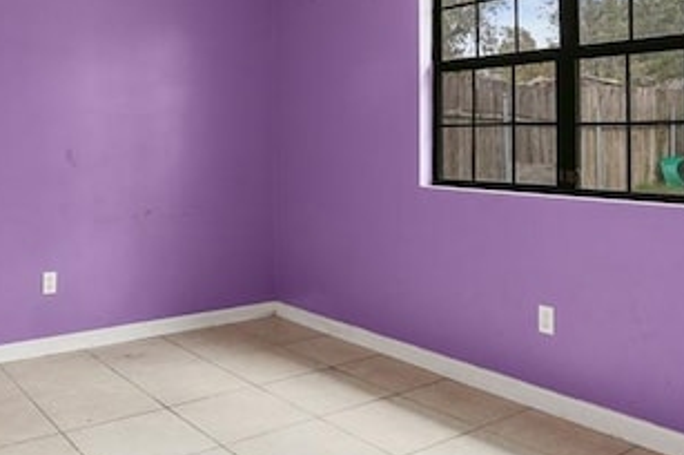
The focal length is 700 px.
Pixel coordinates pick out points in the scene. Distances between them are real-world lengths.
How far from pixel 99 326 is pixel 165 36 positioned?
1.78 meters

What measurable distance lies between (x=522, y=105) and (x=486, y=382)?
1.32m

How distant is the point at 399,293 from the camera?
3.88 metres

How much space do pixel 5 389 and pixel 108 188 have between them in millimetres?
1228

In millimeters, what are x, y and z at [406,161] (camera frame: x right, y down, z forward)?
(338, -363, 3790)

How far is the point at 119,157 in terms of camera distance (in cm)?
401

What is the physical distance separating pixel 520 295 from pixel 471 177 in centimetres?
68

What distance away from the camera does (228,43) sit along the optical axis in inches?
174

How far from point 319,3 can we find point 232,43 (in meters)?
0.64

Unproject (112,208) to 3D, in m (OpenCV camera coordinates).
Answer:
(-1.36, -0.11, 4.02)

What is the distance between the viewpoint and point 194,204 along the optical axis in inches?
172

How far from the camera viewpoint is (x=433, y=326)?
3.72 metres

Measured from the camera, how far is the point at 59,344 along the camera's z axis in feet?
12.7

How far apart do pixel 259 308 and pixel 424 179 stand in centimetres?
160

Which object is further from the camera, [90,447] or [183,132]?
[183,132]

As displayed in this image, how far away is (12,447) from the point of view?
8.91 feet

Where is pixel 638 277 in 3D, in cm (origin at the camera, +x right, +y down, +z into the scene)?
(114, 18, 289)

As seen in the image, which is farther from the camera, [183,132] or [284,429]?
[183,132]

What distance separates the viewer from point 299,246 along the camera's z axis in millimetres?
4558

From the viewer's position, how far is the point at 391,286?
3932 mm

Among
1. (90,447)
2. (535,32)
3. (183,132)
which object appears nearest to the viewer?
(90,447)

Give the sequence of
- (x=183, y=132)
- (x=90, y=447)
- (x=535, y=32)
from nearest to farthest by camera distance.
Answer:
(x=90, y=447) → (x=535, y=32) → (x=183, y=132)
